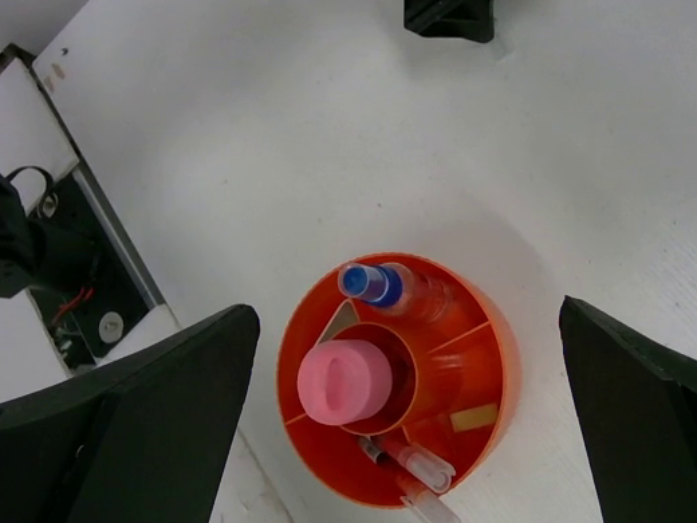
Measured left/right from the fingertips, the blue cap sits 2.0 cm to the left.
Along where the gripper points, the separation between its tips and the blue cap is 7.5 cm.
